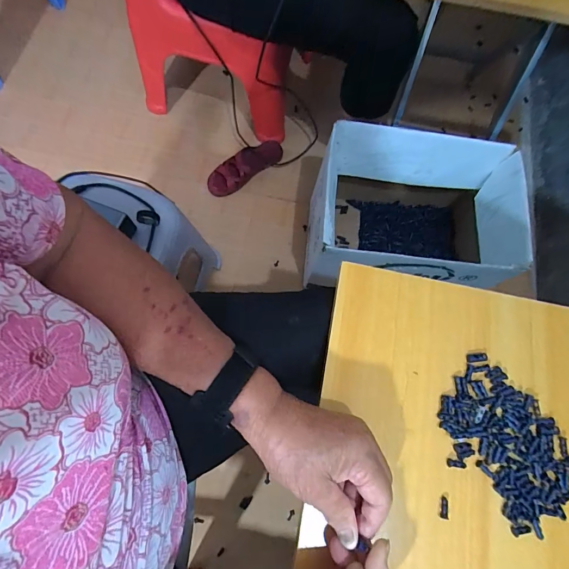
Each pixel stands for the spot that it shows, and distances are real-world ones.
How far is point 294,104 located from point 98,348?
0.99 m

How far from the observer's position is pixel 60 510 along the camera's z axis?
0.594ft

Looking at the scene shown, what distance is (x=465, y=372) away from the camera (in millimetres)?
353

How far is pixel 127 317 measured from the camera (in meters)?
0.26

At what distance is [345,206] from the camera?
960mm

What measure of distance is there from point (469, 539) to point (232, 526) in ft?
1.85

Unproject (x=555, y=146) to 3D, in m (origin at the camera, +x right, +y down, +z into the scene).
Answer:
(0.759, -0.387, 1.000)

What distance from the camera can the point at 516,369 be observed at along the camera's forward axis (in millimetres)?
358

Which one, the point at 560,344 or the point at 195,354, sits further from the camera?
the point at 560,344

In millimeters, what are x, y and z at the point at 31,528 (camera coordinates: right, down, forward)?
(-121, 117, 170)

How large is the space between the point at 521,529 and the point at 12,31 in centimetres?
178.9

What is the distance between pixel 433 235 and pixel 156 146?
809mm

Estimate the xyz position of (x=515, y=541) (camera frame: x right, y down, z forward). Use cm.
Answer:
(20.0, 22.2, 30.8)

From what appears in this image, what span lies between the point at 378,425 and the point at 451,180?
2.232 ft

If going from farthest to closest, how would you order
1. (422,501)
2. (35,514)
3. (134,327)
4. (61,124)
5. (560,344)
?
(61,124) > (560,344) > (422,501) > (134,327) > (35,514)

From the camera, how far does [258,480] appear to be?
0.76 meters

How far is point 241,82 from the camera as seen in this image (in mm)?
868

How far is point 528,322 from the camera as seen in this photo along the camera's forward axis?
37.3 centimetres

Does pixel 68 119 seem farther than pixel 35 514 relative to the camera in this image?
Yes

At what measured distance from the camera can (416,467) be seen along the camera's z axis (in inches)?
12.75

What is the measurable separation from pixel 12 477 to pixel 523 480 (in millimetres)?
385

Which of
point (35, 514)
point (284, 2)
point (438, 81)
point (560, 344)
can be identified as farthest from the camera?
point (438, 81)

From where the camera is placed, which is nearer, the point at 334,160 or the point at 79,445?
the point at 79,445
